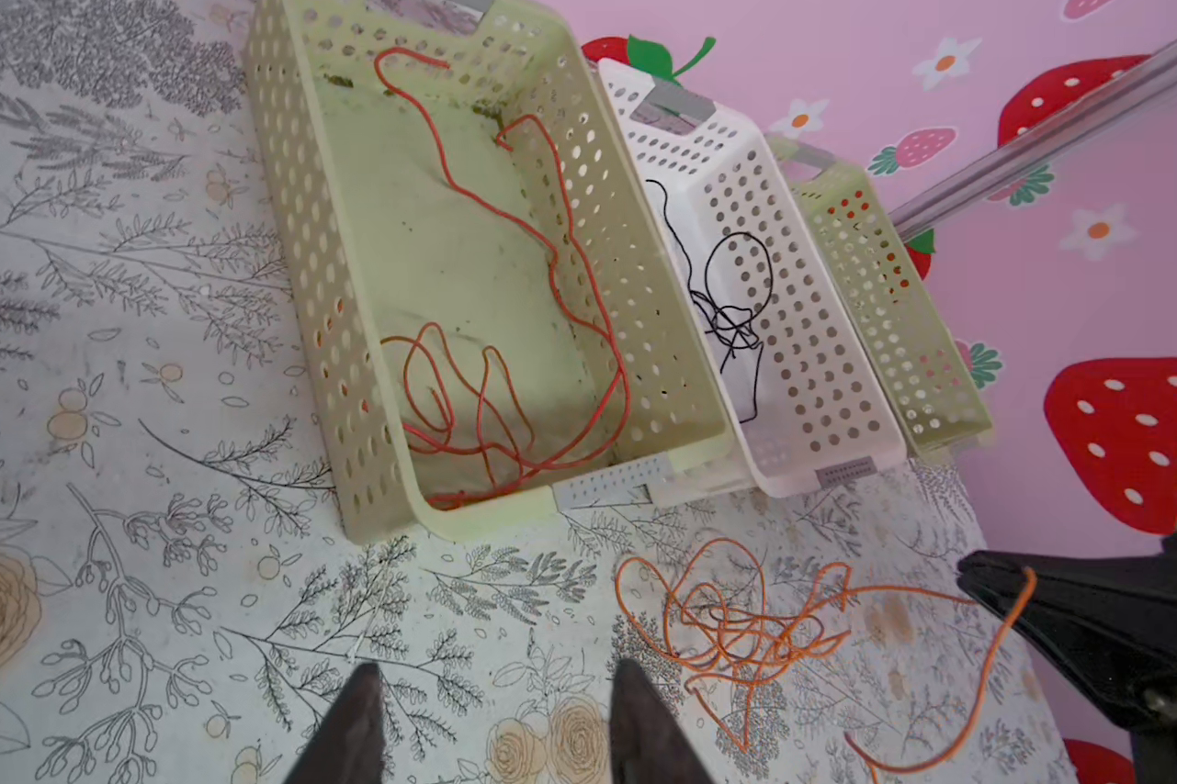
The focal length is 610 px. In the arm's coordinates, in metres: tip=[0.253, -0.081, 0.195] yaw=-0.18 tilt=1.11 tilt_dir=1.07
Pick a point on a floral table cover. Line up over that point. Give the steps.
Floral table cover: pixel (15, 601)
Spot straight below the gripper: (219, 730)
Gap right in the image ≈ -0.075 m
Gap up in the image ≈ 0.035 m
Image right, in the arm's axes = (cos(yaw), sin(yaw)) = (cos(-0.18), sin(-0.18)) = (0.984, -0.179)
Image up, in the arm's axes = (-sin(yaw), cos(yaw)) = (0.179, 0.984)
Move = gap right · image right + gap up · image up = -0.075 · (0.984, -0.179) + 0.035 · (0.179, 0.984) = (-0.068, 0.048) m
Goal = tip + move = (0.253, -0.081) + (-0.068, 0.048) = (0.185, -0.033) m
Distance to move = √((-0.068)² + 0.048²) = 0.083 m
Lined up already (within 0.02 m)? 0.083 ≥ 0.02, so no
